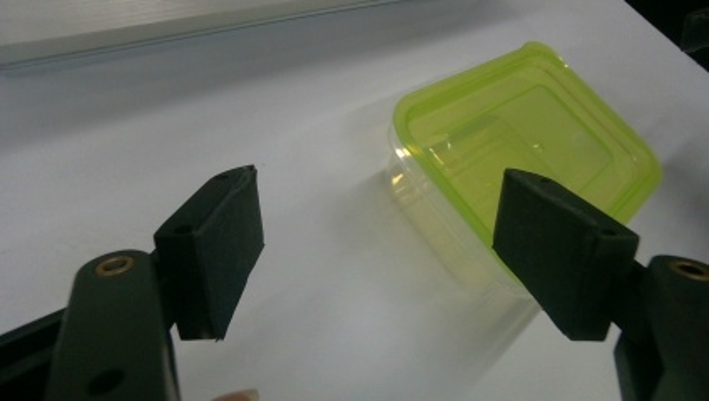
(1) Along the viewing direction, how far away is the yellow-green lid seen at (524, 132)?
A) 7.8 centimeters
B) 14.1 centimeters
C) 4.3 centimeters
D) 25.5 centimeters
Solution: D) 25.5 centimeters
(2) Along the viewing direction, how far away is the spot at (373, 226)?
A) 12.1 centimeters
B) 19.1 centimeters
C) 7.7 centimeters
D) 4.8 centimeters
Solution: B) 19.1 centimeters
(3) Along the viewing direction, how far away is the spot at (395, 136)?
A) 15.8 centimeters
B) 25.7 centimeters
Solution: A) 15.8 centimeters
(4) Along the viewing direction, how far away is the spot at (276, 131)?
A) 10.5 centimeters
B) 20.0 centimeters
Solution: B) 20.0 centimeters
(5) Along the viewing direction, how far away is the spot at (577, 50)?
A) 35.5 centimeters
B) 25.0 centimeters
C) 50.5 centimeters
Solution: A) 35.5 centimeters
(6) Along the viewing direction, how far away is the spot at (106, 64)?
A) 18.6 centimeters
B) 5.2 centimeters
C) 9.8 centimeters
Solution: A) 18.6 centimeters
